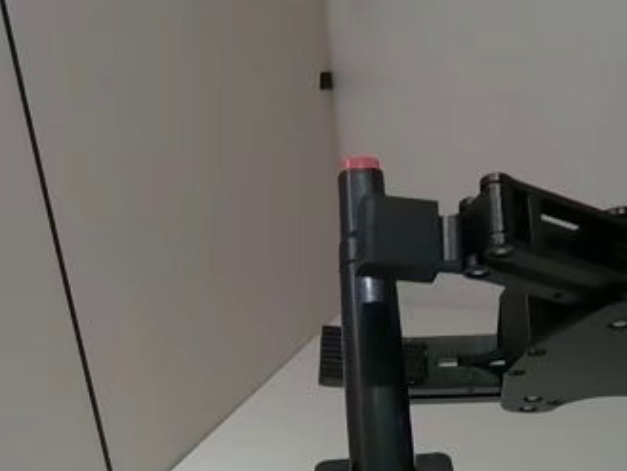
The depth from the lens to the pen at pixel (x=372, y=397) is 0.181m.
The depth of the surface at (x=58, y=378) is 0.488m.
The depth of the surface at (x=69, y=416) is 0.497m.
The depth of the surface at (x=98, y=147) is 0.510m.
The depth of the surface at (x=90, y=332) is 0.512m.
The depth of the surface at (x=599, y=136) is 0.707m.
